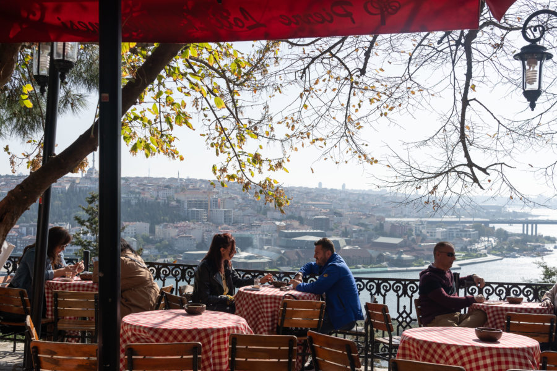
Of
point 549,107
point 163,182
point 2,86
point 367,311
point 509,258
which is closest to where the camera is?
point 2,86

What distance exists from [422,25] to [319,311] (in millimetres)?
3605

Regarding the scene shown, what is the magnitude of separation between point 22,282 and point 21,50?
3232mm

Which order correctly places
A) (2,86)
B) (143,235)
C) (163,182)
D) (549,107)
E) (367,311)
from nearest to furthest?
(2,86) < (367,311) < (549,107) < (143,235) < (163,182)

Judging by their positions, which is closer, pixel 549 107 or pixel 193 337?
pixel 193 337

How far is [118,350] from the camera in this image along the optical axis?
239 centimetres

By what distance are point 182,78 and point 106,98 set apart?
580cm

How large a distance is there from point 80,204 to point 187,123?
71.6 ft

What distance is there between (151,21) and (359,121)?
7.42 meters

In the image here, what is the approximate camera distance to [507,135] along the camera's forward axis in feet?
33.2

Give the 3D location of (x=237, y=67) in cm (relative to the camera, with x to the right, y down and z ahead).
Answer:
(-62, -183, 842)

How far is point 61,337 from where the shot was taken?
660 cm

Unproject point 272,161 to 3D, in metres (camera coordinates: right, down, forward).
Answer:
(-0.11, -0.45, 10.29)

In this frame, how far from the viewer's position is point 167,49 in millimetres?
3818

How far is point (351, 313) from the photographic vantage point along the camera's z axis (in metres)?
6.40

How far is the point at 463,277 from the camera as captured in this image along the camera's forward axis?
7199 millimetres

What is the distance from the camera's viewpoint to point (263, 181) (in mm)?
10398

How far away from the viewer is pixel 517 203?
32.8 ft

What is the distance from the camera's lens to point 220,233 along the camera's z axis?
6648 millimetres

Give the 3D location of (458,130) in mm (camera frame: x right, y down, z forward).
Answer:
(3194, -984, 9711)

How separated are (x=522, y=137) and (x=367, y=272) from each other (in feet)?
40.6

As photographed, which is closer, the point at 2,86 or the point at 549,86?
the point at 2,86

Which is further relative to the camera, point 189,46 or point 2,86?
point 189,46
